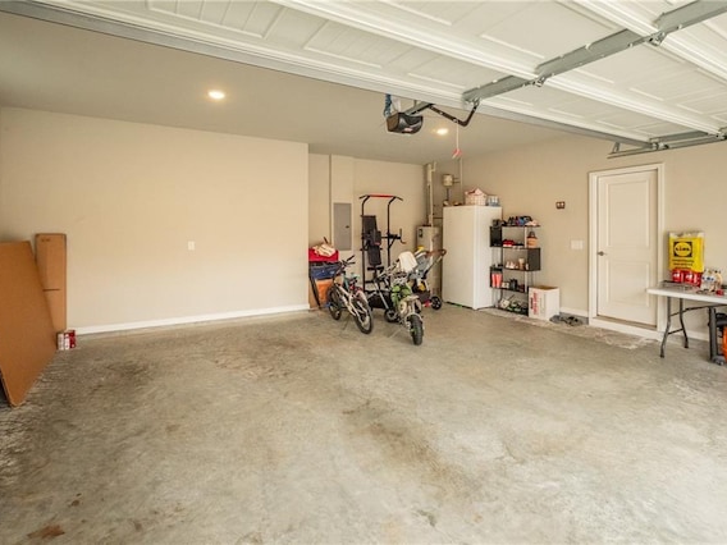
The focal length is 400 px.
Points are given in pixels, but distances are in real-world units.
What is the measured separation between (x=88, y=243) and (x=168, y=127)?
6.15 feet

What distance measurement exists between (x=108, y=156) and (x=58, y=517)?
4700 mm

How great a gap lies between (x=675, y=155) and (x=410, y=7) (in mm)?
4468

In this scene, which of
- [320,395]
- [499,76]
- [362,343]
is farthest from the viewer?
[362,343]

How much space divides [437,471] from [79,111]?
5.65 metres

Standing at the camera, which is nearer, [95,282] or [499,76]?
[499,76]

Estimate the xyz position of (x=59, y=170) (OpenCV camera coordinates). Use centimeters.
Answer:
(-375, -126, 509)

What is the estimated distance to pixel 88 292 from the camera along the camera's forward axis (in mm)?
5302

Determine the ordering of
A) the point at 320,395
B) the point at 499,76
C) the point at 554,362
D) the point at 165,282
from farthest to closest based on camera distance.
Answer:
the point at 165,282
the point at 554,362
the point at 320,395
the point at 499,76

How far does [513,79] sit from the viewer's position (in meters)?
2.77

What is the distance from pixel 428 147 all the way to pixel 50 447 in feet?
20.0

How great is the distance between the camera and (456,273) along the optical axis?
7125 millimetres

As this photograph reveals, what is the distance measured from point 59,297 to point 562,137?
713 centimetres

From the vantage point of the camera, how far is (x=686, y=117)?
360 centimetres

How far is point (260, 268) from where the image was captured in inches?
254

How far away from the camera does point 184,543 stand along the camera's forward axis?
5.77ft

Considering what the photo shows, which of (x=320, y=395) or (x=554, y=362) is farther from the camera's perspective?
(x=554, y=362)

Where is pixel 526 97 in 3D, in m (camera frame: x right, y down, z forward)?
(1.34, -1.43, 3.20)

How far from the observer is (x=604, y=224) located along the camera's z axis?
214 inches

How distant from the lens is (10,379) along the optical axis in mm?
3304

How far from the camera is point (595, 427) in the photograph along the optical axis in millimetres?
2683

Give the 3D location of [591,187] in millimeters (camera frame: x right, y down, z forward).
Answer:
(3234, -1203, 5491)

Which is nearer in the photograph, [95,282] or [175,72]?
[175,72]
